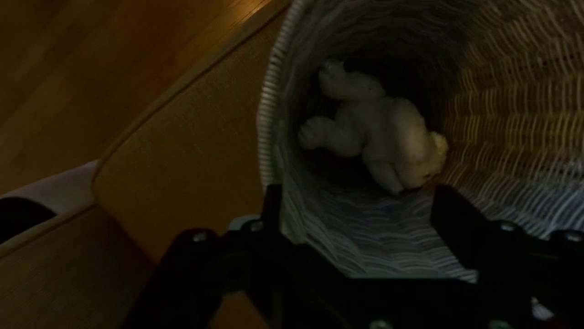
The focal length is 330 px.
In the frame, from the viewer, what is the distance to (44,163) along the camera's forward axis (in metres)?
1.116

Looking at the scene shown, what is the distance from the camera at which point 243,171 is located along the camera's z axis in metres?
0.509

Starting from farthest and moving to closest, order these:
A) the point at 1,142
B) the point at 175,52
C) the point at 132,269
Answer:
the point at 1,142
the point at 175,52
the point at 132,269

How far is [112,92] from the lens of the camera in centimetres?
100.9

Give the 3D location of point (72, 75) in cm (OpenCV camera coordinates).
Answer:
(-67.4, -27.5, 101.9)

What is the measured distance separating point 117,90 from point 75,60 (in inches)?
6.04

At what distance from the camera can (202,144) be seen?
20.09 inches

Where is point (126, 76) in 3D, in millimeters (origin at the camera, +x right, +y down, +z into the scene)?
(-496, -264, 990)

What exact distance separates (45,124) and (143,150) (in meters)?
0.798

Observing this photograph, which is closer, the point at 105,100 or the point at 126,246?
the point at 126,246

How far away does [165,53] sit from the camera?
954 mm

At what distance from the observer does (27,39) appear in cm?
101.4

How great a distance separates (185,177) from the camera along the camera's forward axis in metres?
0.524

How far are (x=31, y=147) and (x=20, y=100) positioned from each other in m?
0.153

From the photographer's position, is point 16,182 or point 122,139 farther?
point 16,182

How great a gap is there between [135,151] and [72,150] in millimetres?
727

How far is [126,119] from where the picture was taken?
102.3 centimetres

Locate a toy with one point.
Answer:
(388, 132)
